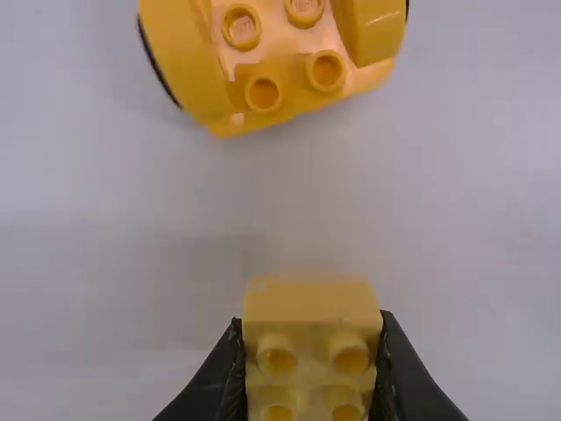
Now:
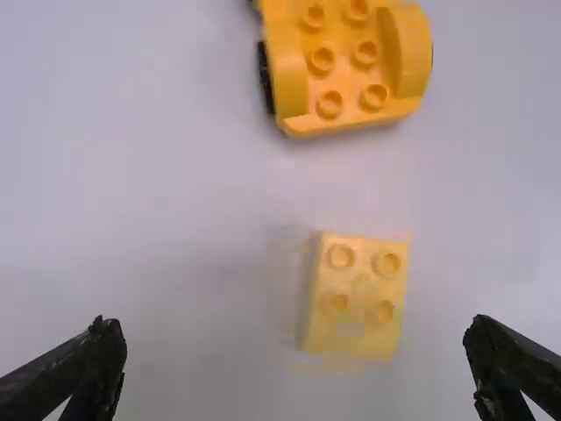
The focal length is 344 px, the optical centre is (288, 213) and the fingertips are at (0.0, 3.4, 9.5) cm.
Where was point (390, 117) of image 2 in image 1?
[351, 95]
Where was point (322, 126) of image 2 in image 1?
[254, 126]
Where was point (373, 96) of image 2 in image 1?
[323, 74]
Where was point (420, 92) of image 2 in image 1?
[391, 53]
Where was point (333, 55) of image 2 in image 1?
[256, 15]
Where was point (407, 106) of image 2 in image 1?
[373, 77]
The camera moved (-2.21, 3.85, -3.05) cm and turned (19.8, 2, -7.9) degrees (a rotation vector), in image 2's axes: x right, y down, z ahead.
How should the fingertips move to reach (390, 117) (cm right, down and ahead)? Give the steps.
In image 1: (351, 95)
Lens distortion: small
Corrected for the turn = (351, 95) rotated by (-19.8, -2, 7.9) degrees = (343, 226)
Disparity in y = 226 - 117 = 109 px
Pixels from centre = 226 - 213 = 13 px
Depth = (focal length * move down - pixels from centre * move ahead) / disparity = (344 * 3.85 - 13 * (-3.05)) / 109 = (1324.4 - (-39.65)) / 109 = 1364.05 / 109 = 12.5 cm
Right of the camera = (x - centre x) * depth / focal length = (390 - 288) * 12.5 / 344 = 3.7 cm
Down from the camera = (y - centre y) * depth / focal length = (117 - 213) * 12.5 / 344 = -3.5 cm
Offset = (right, down, depth) - fingertips = (3.7, -3.5, 12.5) - (0.0, 3.4, 9.5) = (3.7, -6.9, 3.0) cm
Would the fingertips close on that exact spot? no
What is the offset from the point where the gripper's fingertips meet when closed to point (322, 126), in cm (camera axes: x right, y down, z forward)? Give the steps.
In image 1: (254, 126)
Lens distortion: small
Corrected for the turn = (254, 126) rotated by (-19.8, -2, 7.9) degrees = (247, 242)
Disparity in y = 242 - 126 = 116 px
Pixels from centre = 242 - 213 = 29 px
Depth = (focal length * move down - pixels from centre * move ahead) / disparity = (344 * 3.85 - 29 * (-3.05)) / 116 = (1324.4 - (-88.45)) / 116 = 1412.85 / 116 = 12.2 cm
Right of the camera = (x - centre x) * depth / focal length = (322 - 288) * 12.2 / 344 = 1.2 cm
Down from the camera = (y - centre y) * depth / focal length = (126 - 213) * 12.2 / 344 = -3.1 cm
Offset = (right, down, depth) - fingertips = (1.2, -3.1, 12.2) - (0.0, 3.4, 9.5) = (1.2, -6.5, 2.7) cm
Would the fingertips close on that exact spot? no
